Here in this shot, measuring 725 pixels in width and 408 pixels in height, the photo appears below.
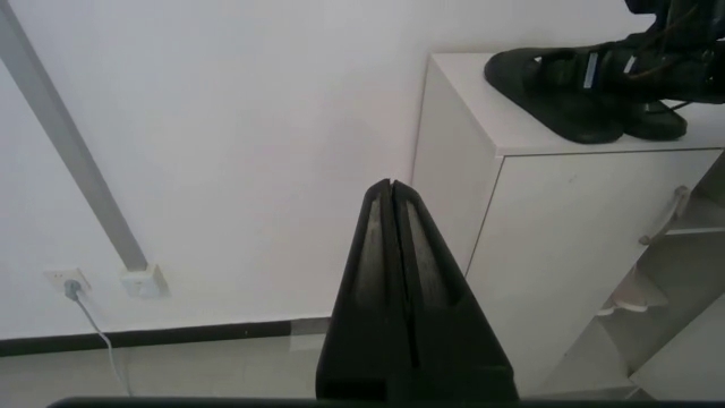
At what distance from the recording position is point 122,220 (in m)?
0.692

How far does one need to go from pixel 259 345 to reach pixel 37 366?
55.0cm

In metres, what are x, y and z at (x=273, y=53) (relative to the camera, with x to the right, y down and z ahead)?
(-0.125, -0.219, 0.530)

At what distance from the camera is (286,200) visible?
70.2 cm

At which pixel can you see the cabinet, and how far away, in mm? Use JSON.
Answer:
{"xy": [544, 249], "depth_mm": 423}

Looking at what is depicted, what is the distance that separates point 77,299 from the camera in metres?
0.820

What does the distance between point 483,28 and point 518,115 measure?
0.722ft

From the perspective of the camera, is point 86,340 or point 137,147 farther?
point 86,340

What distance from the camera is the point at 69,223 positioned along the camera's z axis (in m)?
0.694

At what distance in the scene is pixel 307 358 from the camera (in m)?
0.953

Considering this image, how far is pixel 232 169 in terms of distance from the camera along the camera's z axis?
2.125 ft

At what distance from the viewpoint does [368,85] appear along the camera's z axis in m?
0.574

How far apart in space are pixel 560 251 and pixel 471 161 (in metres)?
0.155

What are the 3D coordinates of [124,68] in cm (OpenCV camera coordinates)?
(-33.7, -19.7, 52.4)

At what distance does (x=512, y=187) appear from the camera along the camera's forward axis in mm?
356

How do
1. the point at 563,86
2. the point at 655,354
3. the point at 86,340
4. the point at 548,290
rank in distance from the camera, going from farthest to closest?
the point at 86,340 > the point at 655,354 > the point at 548,290 > the point at 563,86

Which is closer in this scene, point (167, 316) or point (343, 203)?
point (343, 203)

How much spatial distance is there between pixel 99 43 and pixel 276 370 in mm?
782
